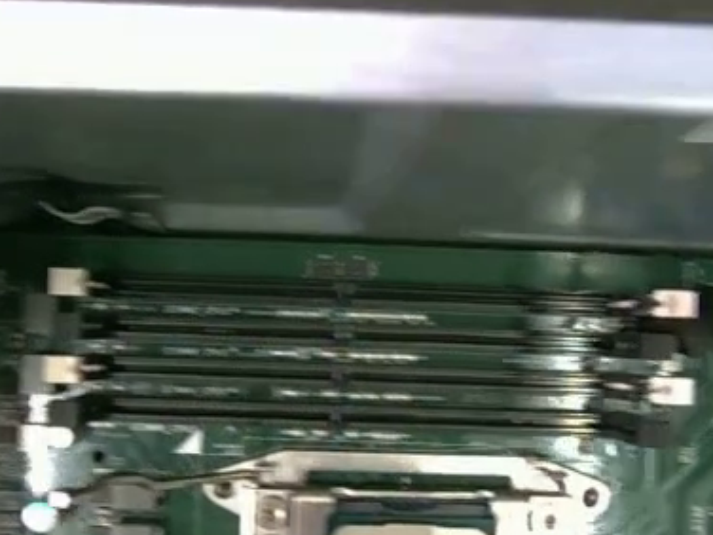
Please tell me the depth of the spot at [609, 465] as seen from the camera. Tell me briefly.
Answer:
The spot at [609, 465] sits about 192 millimetres away.
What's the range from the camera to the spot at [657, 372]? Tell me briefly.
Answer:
Close to 179 millimetres.
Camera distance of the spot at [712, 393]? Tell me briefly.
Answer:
It's roughly 195 millimetres from the lens.
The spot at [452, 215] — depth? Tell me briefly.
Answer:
159 millimetres, roughly.
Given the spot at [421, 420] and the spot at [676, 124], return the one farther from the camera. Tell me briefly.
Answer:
It would be the spot at [421, 420].
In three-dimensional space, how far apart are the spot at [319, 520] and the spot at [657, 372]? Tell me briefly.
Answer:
The distance is about 88 millimetres.
